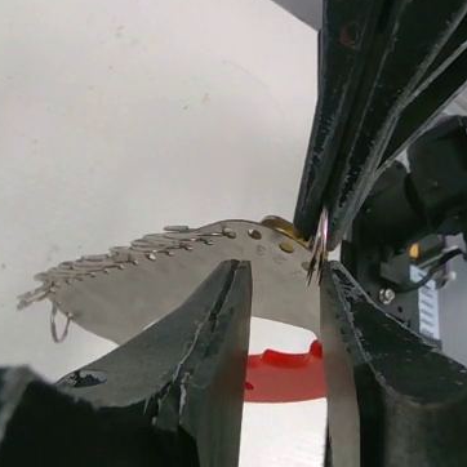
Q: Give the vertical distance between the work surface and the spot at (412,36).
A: 30.2 cm
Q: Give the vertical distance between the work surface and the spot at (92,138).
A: 0.0 cm
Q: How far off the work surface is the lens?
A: 35.7 cm
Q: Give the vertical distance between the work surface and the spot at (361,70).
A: 28.8 cm
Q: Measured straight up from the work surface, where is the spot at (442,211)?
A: 8.6 cm
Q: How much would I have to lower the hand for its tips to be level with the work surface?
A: 24.6 cm
